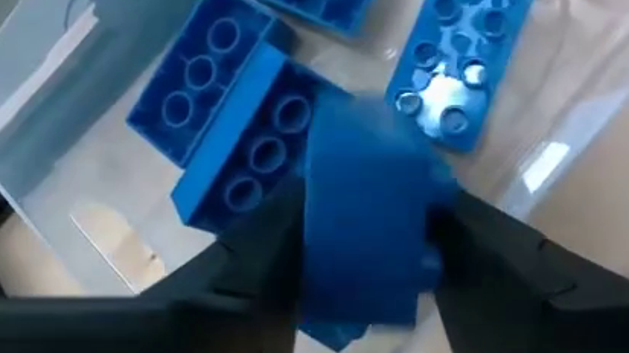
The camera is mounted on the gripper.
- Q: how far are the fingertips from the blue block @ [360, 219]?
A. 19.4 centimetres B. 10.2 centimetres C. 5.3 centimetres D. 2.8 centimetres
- D. 2.8 centimetres
